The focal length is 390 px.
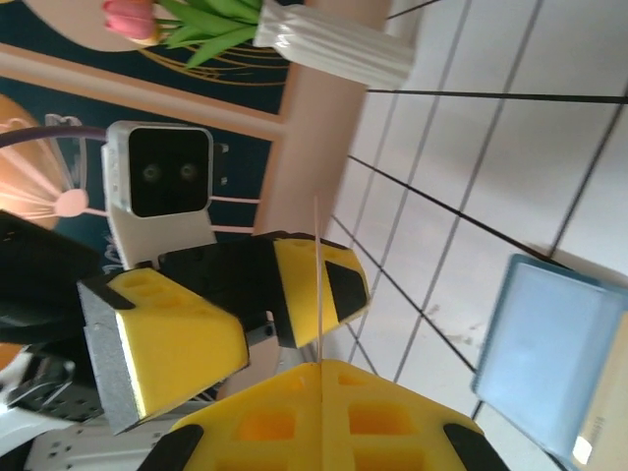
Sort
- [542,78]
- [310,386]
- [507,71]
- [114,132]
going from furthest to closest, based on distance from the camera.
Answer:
[507,71], [542,78], [114,132], [310,386]

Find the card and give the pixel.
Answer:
(319, 315)

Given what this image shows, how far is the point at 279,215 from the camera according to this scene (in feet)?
2.262

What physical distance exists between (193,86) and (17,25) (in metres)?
0.231

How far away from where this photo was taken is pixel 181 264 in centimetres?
18.6

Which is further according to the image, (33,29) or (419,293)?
(33,29)

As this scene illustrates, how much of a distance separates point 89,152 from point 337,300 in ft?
1.883

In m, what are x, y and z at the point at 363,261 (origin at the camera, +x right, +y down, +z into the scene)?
(0.064, 0.033, 0.507)

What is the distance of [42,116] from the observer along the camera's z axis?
0.562 m

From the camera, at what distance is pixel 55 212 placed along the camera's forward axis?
0.613 metres

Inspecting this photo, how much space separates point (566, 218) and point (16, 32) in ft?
2.225

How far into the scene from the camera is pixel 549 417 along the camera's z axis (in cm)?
21.5

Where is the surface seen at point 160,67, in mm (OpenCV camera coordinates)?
(-228, -250, 575)

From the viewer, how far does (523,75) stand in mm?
291

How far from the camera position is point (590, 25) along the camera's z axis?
9.67 inches

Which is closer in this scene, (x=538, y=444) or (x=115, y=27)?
(x=538, y=444)

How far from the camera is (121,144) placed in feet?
0.560

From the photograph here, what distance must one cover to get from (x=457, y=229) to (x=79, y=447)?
17.52 inches
